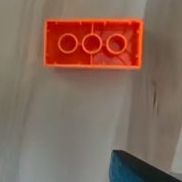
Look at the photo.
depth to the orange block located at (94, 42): 216 millimetres.
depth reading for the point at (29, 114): 232 millimetres.
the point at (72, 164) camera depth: 232 millimetres.
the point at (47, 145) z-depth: 232 millimetres.
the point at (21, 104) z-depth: 232 millimetres.
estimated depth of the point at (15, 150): 231 millimetres.
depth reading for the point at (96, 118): 234 millimetres.
